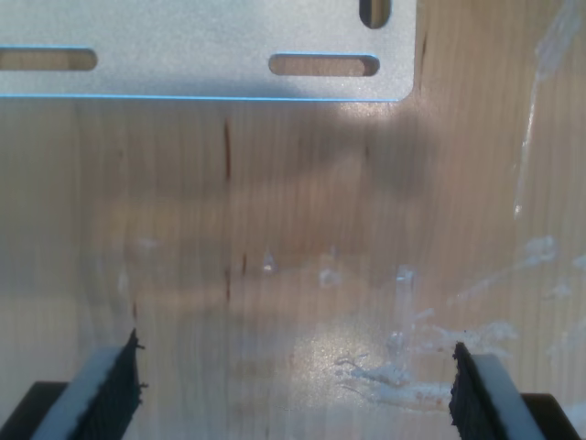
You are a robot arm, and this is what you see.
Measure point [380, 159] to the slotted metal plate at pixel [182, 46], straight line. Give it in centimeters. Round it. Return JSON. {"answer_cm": 6}
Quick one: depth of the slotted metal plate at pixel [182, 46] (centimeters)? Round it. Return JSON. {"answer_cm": 14}
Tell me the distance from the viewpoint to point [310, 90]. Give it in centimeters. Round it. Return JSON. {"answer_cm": 15}
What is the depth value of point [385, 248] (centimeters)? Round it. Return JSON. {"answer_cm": 17}
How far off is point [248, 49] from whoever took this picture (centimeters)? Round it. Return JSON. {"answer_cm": 14}
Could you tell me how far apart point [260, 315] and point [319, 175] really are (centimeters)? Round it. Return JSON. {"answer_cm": 5}
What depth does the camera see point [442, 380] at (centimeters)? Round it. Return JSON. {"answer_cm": 18}
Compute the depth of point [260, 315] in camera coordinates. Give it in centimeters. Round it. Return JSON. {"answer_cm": 17}
